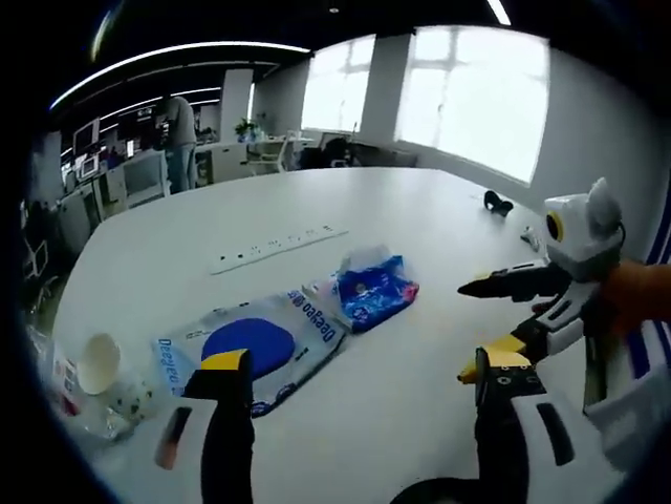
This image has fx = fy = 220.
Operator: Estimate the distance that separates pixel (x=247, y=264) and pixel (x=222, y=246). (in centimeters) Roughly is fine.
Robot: My estimate is 9cm.
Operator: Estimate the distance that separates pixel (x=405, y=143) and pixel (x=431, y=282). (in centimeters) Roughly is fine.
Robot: My estimate is 258cm.
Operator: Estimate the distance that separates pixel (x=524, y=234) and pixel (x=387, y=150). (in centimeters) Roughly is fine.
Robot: My estimate is 202cm.
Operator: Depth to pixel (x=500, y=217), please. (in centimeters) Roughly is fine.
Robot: Its depth is about 81cm.
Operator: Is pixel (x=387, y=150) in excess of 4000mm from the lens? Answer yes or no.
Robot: no
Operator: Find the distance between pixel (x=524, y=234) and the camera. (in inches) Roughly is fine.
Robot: Depth: 25in.
